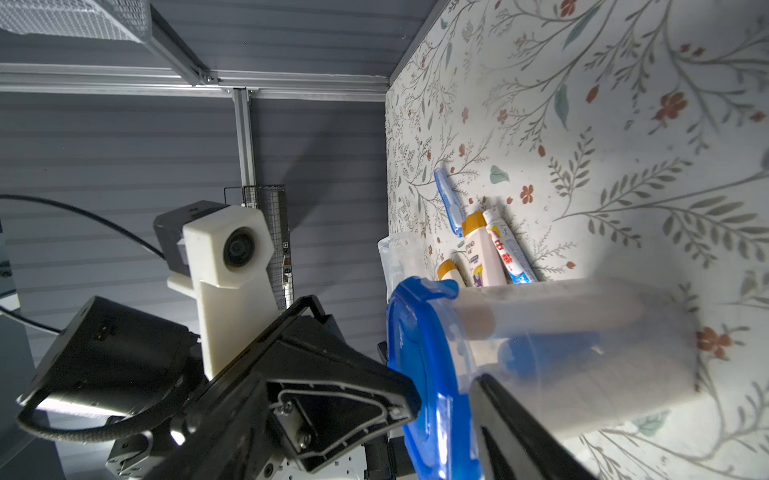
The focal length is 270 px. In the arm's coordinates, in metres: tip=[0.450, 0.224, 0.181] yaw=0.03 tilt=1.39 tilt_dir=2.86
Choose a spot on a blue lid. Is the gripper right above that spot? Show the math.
Blue lid: at (439, 434)
Where the gripper would land: (734, 341)
Gap right in the picture ≈ -0.005 m
Gap up in the picture ≈ -0.026 m
Picture right, in the arm's axes = (cos(yaw), sin(yaw)) = (cos(0.03), sin(0.03)) = (1.000, 0.030)
Picture up, in the arm's axes = (-sin(yaw), cos(yaw)) = (-0.030, 1.000)
Move = gap right × picture right + gap up × picture up = -0.005 × (1.000, 0.030) + (-0.026) × (-0.030, 1.000) = (-0.004, -0.026) m
Target = tip + move = (0.450, 0.224) + (-0.004, -0.026) = (0.446, 0.198) m
Distance to move = √((-0.004)² + (-0.026)²) = 0.026 m
Lined up (within 0.02 m)? 0.026 ≥ 0.02, so no
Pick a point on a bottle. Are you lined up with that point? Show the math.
Bottle: at (487, 272)
Where the gripper would land: (734, 341)
Gap right in the picture ≈ -0.153 m
Gap up in the picture ≈ -0.011 m, ignoring height (the point only appears above the landing spot because of the viewpoint)
Picture right, in the arm's axes = (cos(yaw), sin(yaw)) = (cos(0.03), sin(0.03)) = (1.000, 0.030)
Picture up, in the arm's axes = (-sin(yaw), cos(yaw)) = (-0.030, 1.000)
Move = gap right × picture right + gap up × picture up = -0.153 × (1.000, 0.030) + (-0.011) × (-0.030, 1.000) = (-0.153, -0.016) m
Target = tip + move = (0.450, 0.224) + (-0.153, -0.016) = (0.297, 0.208) m
Distance to move = √((-0.153)² + (-0.016)²) = 0.154 m
Lined up (within 0.02 m)? 0.154 ≥ 0.02, so no
